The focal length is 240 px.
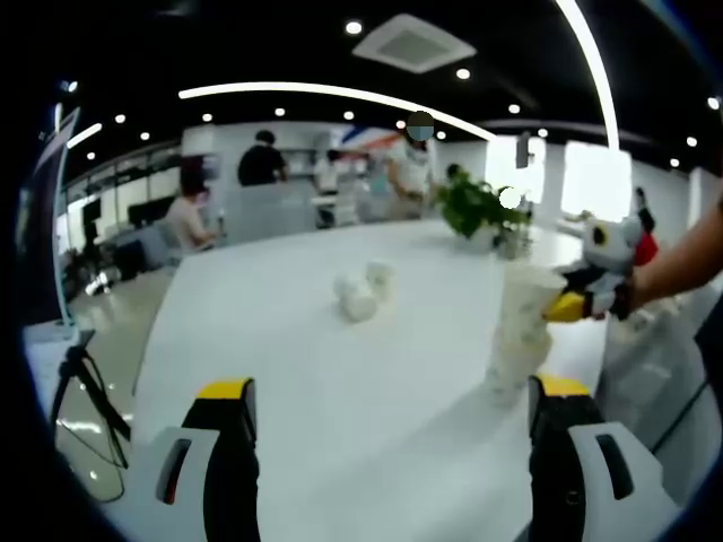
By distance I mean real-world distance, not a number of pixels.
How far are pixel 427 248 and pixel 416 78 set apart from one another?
3890 millimetres

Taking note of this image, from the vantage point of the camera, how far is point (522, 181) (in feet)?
15.897

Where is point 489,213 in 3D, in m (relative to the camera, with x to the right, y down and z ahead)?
(0.377, -0.232, 0.800)

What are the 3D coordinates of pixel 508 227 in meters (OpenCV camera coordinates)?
(0.471, -0.193, 0.829)

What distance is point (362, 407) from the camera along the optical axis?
0.259m

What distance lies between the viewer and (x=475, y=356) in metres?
0.347

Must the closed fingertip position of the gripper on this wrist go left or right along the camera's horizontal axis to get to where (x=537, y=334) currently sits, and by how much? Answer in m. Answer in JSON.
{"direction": "right", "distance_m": 0.156}

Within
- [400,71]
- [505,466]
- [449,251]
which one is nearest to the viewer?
[505,466]

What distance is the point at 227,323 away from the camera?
0.392 meters

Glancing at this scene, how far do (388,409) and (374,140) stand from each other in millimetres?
6136

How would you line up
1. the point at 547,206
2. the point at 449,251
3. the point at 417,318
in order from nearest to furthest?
the point at 417,318 → the point at 449,251 → the point at 547,206

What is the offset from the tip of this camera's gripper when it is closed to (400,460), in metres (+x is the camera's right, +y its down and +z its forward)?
(0.017, 0.133, 0.068)

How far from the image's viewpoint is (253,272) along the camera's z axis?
0.634 metres

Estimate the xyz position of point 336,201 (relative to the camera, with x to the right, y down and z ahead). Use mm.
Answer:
(-602, -919, 2767)

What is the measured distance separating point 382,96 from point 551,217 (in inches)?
173.23

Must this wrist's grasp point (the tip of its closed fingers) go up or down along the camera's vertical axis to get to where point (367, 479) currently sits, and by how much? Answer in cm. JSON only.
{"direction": "down", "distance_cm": 14.2}

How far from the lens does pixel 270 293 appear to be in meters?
0.521

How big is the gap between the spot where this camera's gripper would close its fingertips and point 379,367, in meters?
0.216

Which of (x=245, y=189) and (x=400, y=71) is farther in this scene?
(x=400, y=71)

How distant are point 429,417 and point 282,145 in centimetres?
536.6

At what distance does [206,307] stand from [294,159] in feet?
16.293

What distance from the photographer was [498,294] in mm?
554

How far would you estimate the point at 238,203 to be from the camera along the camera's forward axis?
0.910 metres

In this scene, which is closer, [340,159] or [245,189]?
[245,189]

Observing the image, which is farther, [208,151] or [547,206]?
[547,206]

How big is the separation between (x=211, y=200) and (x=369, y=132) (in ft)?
14.011

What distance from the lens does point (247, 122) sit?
11.553 feet
